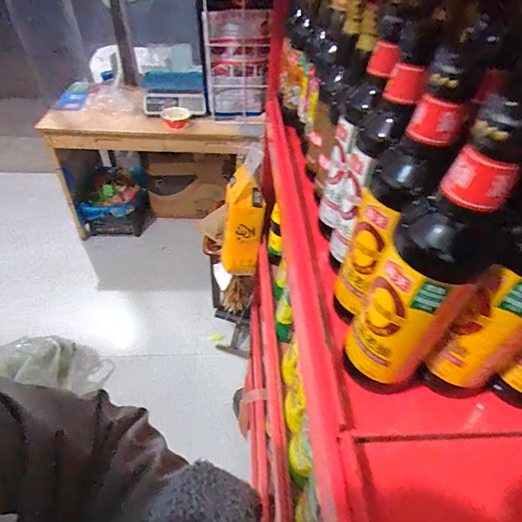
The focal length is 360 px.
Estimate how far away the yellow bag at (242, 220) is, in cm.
100.4
